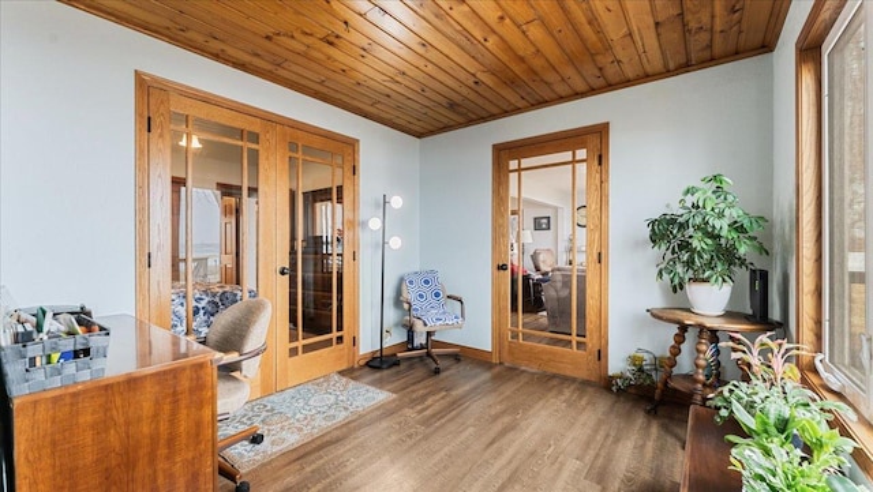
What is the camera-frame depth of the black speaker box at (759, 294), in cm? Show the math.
Edge pixels: (758, 268), (758, 320)
Physical span parallel to the image plane ~ 31.2 cm
Span in pixels = 320 - 268 = 52 px
Focal length ~ 370 px
Depth = focal length * physical span / span in pixels = 370 * 31.2 / 52 = 222.0 cm
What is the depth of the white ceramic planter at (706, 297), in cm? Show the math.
Edge pixels: (685, 291), (731, 291)
Physical span parallel to the image plane ~ 29.7 cm
Span in pixels = 731 - 685 = 46 px
Depth = focal length * physical span / span in pixels = 370 * 29.7 / 46 = 238.9 cm
